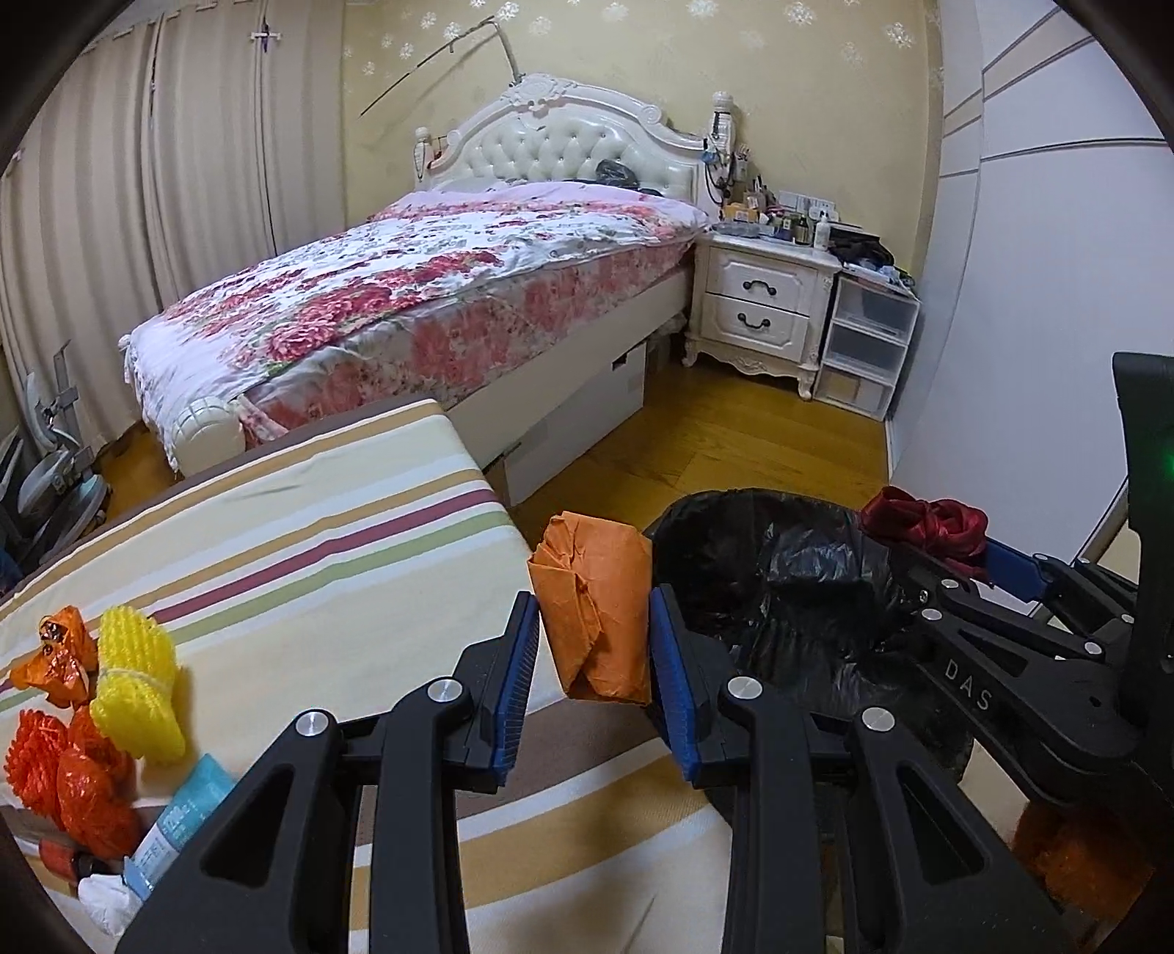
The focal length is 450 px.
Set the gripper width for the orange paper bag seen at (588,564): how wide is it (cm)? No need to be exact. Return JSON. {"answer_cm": 3}
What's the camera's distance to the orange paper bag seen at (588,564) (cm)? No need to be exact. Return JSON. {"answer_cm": 12}
